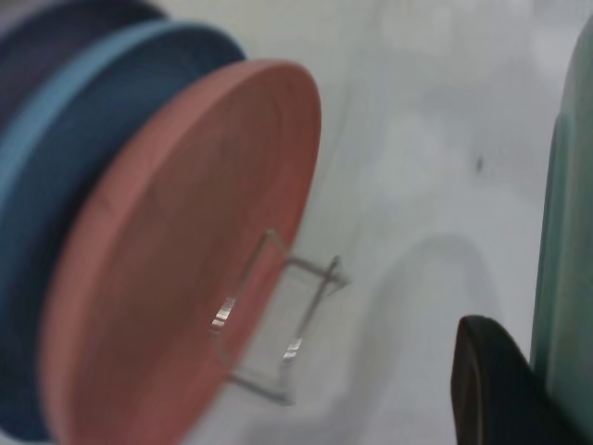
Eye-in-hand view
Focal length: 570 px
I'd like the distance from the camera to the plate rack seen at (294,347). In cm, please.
35.6 centimeters, roughly.
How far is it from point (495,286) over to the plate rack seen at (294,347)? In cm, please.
About 13.4 centimeters, straight-line.
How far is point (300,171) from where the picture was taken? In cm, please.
32.7 centimeters, roughly.
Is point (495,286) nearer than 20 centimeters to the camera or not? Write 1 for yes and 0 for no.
0
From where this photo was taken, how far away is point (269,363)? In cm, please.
Point (269,363) sits about 35.4 centimeters away.
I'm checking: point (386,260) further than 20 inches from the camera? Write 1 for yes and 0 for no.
0
